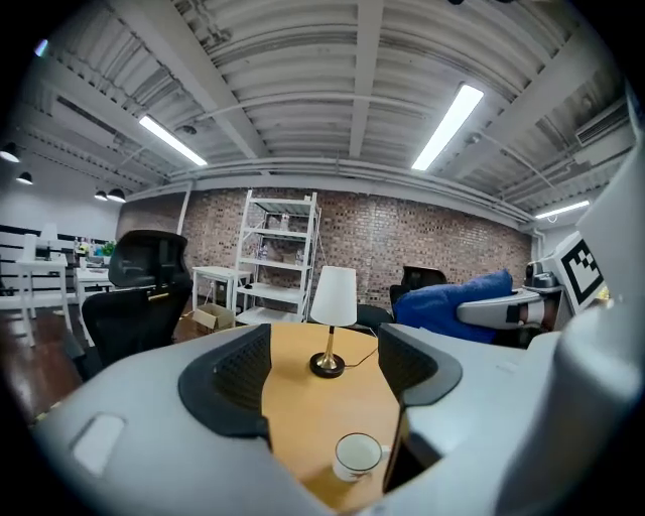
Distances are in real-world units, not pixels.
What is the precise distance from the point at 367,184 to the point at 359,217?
0.59 metres

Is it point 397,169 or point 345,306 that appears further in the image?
point 397,169

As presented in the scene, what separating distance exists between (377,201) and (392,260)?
1037 mm

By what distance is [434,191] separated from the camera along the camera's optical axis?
226.4 cm

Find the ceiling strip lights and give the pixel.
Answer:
(445, 127)

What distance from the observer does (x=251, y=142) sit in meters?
1.78

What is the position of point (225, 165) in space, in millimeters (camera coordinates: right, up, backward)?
(-1701, 1504, -2122)

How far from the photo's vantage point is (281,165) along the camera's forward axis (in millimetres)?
2150

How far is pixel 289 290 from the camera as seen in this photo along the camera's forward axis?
7.198ft

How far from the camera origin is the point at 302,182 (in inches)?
97.37

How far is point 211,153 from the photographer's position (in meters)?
2.15

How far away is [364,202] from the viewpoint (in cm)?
245.9

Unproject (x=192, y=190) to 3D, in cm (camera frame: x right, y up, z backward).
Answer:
(-293.6, 139.8, -262.9)

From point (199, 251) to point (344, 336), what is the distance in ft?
10.56

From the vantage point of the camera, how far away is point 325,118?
5.091ft

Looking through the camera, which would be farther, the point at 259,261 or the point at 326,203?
the point at 326,203

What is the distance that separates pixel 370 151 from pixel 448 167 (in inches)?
53.65

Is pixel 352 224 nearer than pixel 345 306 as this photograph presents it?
No
